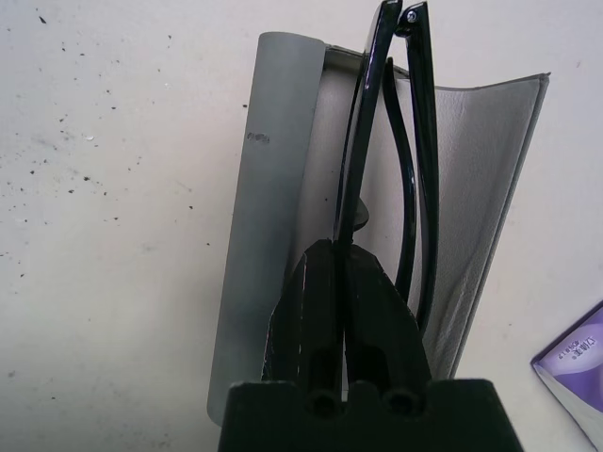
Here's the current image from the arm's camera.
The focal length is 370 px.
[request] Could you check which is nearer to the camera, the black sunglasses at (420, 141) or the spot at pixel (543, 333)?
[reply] black sunglasses at (420, 141)
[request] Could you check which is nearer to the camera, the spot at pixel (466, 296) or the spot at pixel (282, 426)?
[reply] spot at pixel (282, 426)
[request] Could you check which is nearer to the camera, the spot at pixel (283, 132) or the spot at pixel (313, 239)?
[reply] spot at pixel (283, 132)
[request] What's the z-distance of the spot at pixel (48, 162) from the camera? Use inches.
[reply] 5.3
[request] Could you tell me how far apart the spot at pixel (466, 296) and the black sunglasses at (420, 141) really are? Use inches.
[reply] 2.2
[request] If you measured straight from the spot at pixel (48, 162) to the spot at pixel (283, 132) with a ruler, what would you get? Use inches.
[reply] 3.5
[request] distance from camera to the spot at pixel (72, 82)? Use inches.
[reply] 5.1
